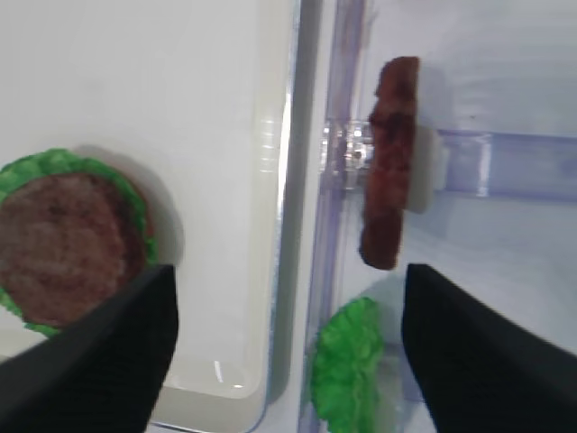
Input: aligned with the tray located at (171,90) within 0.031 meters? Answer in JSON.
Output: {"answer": false}
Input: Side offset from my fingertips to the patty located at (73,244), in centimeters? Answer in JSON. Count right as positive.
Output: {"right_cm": -12.3}
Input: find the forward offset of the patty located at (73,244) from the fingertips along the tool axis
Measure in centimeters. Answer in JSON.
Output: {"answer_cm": 12.3}
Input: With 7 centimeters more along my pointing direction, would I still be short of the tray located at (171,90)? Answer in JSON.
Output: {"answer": true}
